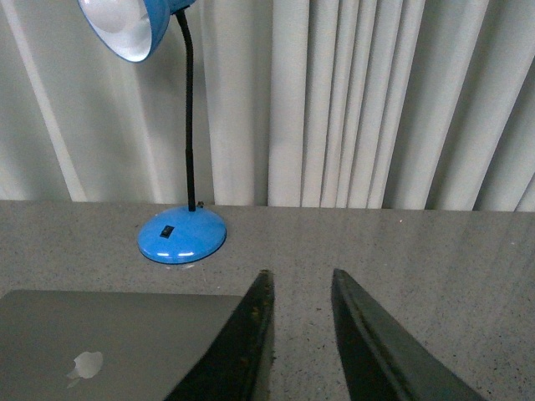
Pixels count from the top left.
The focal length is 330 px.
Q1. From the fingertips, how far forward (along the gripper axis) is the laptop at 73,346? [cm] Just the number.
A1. 15.4

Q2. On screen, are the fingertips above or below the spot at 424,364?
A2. above

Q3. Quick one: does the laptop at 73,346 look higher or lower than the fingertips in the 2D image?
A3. lower

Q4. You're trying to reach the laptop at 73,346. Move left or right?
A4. left

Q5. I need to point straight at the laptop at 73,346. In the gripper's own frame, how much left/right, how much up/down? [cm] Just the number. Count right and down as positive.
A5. [-21.9, 24.1]

